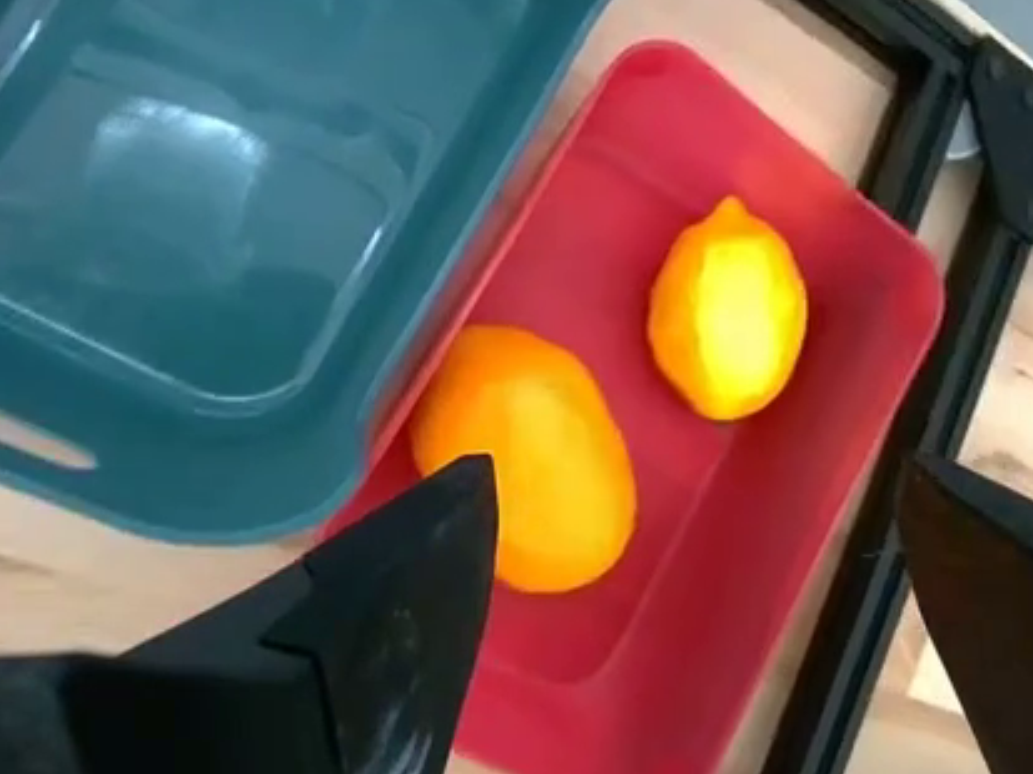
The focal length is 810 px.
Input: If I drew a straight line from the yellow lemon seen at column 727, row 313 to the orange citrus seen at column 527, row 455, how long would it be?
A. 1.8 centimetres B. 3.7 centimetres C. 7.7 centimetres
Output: C
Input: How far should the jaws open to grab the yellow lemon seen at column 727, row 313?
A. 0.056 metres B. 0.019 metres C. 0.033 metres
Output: A
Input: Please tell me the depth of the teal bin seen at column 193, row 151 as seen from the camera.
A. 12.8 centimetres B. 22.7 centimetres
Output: B
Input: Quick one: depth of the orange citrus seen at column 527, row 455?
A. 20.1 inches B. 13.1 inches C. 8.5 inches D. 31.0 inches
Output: C
